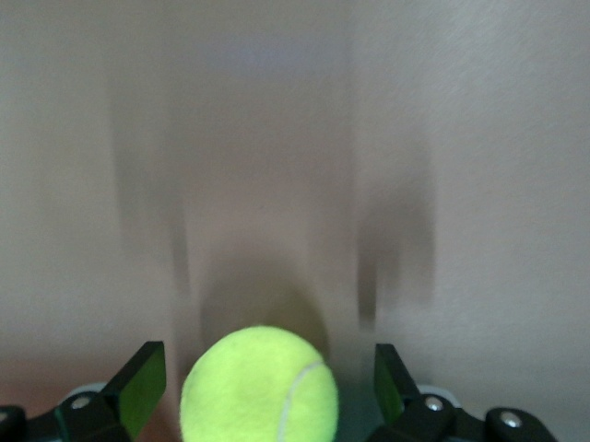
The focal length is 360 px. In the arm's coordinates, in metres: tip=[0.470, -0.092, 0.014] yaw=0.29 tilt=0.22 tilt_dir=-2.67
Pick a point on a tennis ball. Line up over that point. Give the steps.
Tennis ball: at (261, 387)
Spot straight below the gripper: (273, 352)
Gap right in the image ≈ 0.002 m
Gap up in the image ≈ -0.002 m
Image right, in the arm's axes = (cos(yaw), sin(yaw)) = (cos(0.29), sin(0.29)) = (0.958, 0.286)
Image up, in the arm's axes = (-sin(yaw), cos(yaw)) = (-0.286, 0.958)
Move = gap right × image right + gap up × image up = 0.002 × (0.958, 0.286) + (-0.002) × (-0.286, 0.958) = (0.002, -0.001) m
Goal = tip + move = (0.470, -0.092) + (0.002, -0.001) = (0.472, -0.093) m
Length of the move = √(0.002² + (-0.001)²) = 0.002 m
Lined up before moving (within 0.02 m)? 0.002 < 0.02, so yes
